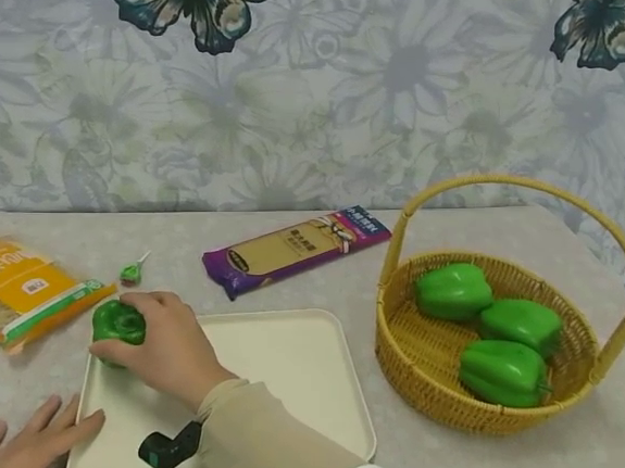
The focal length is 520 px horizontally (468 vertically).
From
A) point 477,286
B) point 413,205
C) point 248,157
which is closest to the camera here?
point 413,205

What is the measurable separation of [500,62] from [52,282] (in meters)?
0.697

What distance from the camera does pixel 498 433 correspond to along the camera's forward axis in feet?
1.966

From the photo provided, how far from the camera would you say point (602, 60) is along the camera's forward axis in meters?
0.803

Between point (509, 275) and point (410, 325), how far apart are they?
148 millimetres

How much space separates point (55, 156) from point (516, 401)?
70.3 cm

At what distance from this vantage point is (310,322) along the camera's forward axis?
678mm

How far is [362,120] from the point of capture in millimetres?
793

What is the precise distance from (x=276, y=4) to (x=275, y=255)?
1.251 feet

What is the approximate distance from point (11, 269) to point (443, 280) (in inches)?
21.42

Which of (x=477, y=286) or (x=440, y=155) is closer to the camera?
(x=477, y=286)

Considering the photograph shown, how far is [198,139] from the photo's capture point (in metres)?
0.774

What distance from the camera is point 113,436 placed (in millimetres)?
544

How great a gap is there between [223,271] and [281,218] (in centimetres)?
18.8

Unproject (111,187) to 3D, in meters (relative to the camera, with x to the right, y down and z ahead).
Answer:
(-0.318, -0.082, 0.811)

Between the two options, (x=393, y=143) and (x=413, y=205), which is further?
(x=393, y=143)

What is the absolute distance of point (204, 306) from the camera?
0.697 meters

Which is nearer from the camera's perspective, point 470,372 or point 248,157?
point 470,372

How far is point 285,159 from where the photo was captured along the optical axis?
32.46 inches

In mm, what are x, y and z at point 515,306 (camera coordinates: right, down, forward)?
(249, 97, 668)

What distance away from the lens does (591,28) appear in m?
0.765

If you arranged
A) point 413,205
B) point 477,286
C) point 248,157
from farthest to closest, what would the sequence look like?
point 248,157 → point 477,286 → point 413,205

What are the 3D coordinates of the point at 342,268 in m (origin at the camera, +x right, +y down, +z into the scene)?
(0.043, 0.055, 0.777)
